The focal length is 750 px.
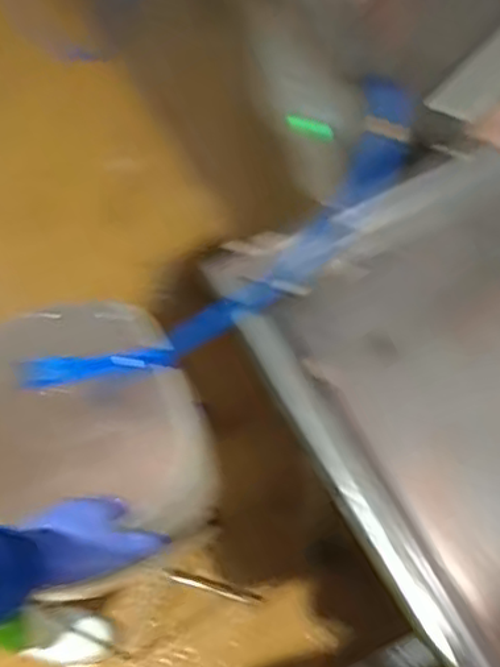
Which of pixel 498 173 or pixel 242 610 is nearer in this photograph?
pixel 498 173

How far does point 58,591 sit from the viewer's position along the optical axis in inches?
35.98

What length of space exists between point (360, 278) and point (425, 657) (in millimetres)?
388

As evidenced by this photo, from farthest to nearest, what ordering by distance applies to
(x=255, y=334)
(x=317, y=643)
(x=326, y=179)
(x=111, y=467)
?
(x=317, y=643) → (x=326, y=179) → (x=111, y=467) → (x=255, y=334)

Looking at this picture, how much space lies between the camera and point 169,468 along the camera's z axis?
830 mm

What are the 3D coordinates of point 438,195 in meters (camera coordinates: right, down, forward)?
(0.213, -0.151, 0.861)

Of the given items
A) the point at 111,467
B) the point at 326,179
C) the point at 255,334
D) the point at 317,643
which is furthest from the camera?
the point at 317,643

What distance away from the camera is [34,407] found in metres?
0.865

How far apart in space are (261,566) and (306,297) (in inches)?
31.54

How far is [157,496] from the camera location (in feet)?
2.702

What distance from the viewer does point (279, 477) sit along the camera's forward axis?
4.678 ft

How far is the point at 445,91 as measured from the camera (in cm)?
83.1

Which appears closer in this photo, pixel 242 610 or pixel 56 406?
pixel 56 406

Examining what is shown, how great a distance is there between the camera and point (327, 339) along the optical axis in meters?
0.781

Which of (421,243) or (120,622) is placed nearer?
(421,243)

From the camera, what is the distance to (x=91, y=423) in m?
0.853

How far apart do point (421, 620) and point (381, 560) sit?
6.2 centimetres

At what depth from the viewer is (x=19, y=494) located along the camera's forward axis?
0.858 meters

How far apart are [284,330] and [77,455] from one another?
276 mm

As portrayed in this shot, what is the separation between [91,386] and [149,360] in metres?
0.075

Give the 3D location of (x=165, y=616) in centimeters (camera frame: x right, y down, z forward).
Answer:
(-16.6, 55.6, 143.6)

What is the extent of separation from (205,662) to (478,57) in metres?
1.127

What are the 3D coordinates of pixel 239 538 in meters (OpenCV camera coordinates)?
(-0.021, 0.406, 1.449)
